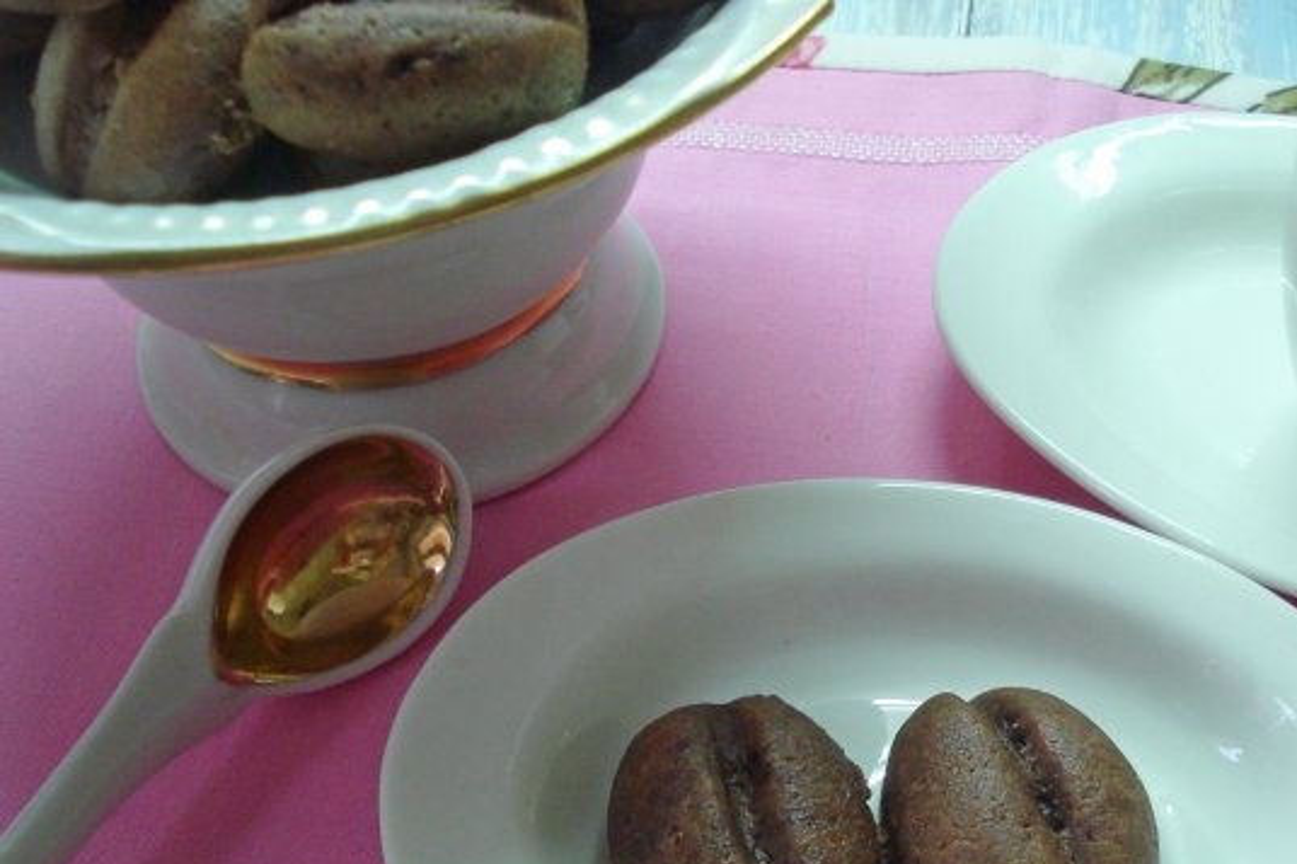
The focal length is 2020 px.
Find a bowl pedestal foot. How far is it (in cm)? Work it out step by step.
Position in the image: (453, 405)
Edges: (158, 424), (656, 352)
Size in the image = √((656 − 158)² + (424 − 352)²) = 503 px
Real size ≈ 8.4 cm
Depth = focal length × real size ÷ size in the image = 2020 × 8.4 ÷ 503 = 33.7 cm
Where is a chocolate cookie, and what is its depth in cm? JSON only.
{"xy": [744, 850], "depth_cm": 27.4}
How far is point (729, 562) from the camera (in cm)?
31.1
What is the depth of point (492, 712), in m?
0.288
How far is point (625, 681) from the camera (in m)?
0.304
